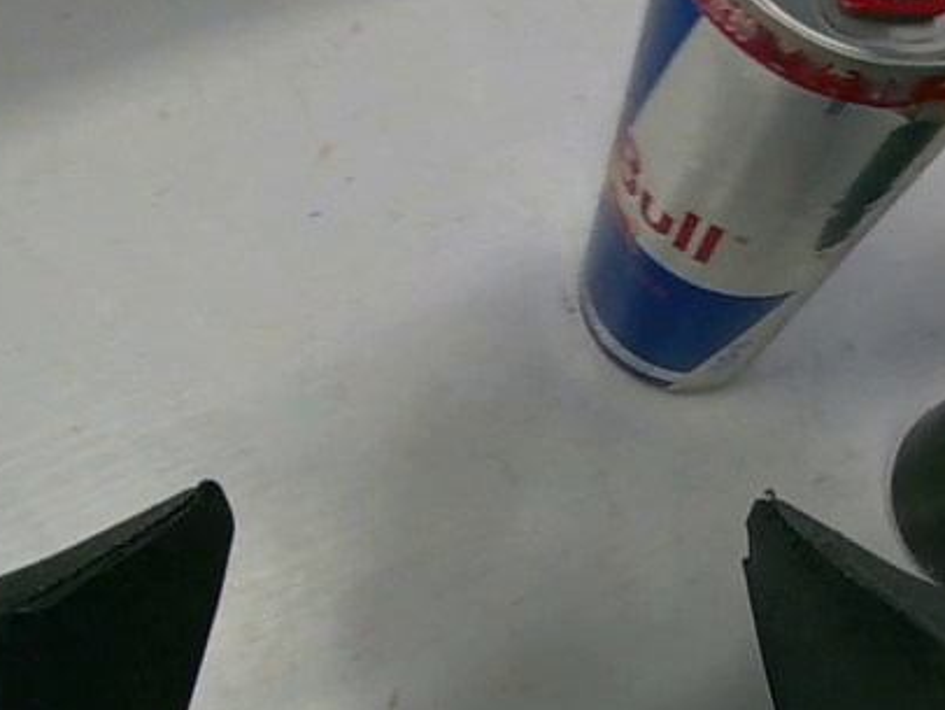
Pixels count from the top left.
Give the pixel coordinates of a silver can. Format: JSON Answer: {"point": [804, 98]}
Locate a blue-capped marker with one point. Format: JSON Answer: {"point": null}
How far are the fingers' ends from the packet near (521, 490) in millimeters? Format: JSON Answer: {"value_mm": null}
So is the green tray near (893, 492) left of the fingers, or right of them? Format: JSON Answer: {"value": null}
